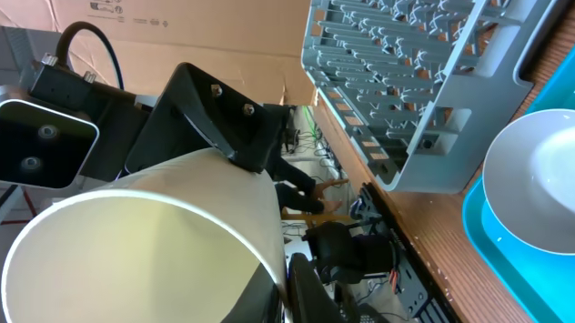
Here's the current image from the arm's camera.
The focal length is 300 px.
1. Which lies at a shorter distance from the camera: the spot at pixel (366, 160) or the spot at pixel (569, 191)?
Looks like the spot at pixel (569, 191).
2. From the spot at pixel (307, 276), how far is the spot at pixel (511, 15)? No need to be exact.
Somewhere around 32 centimeters.
3. At what distance from the camera does the spot at pixel (120, 119) appear? No need to be exact.
Its depth is about 17 centimeters.
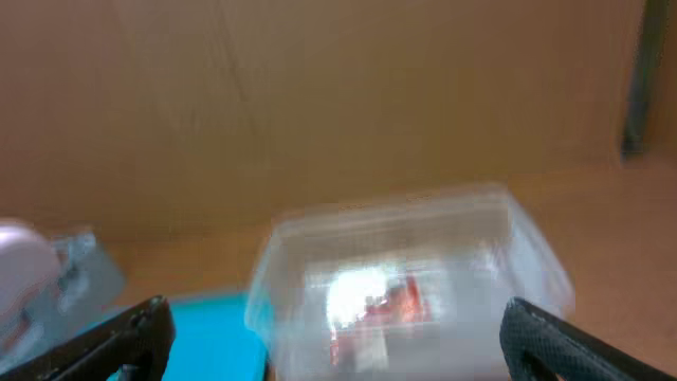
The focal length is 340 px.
4. Which lies at a shorter distance from the camera: the spot at pixel (166, 294) or the spot at pixel (296, 336)?
Looks like the spot at pixel (296, 336).
5. From the spot at pixel (548, 197), how far is the spot at pixel (597, 133)? No need to be exact.
Somewhere around 17 centimeters.
6. At what distance from the camera does the spot at pixel (451, 166) appear? No need to be exact.
Its depth is about 68 centimeters.
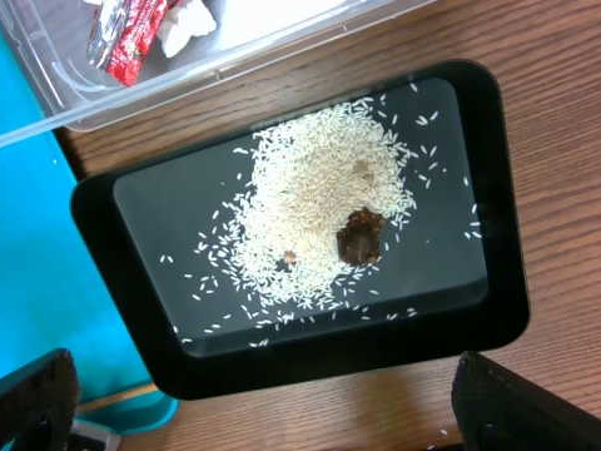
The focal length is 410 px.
7. Which lies at a shorter distance from the camera: the spot at pixel (125, 426) or the spot at pixel (164, 120)?
Looks like the spot at pixel (164, 120).
8. From the spot at pixel (224, 45), how far is the spot at pixel (138, 138)? No need to be exact.
Somewhere around 9 centimeters.
9. At what distance from the camera does the spot at pixel (227, 193) appear? No need to be exact.
Its depth is about 29 centimeters.
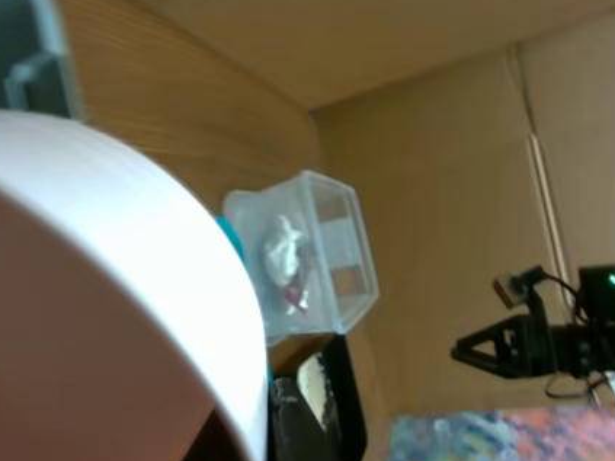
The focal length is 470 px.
10. Which lies at a shorter distance from the camera: the spot at pixel (563, 173) or the spot at pixel (458, 41)?
Looks like the spot at pixel (458, 41).
11. From the spot at pixel (6, 53), how far is the spot at pixel (479, 86)? No need to be exact.
Somewhere around 111 centimeters.
12. At what distance from the camera does the spot at pixel (428, 138) appear? No need to be exact.
Its depth is about 116 centimeters.
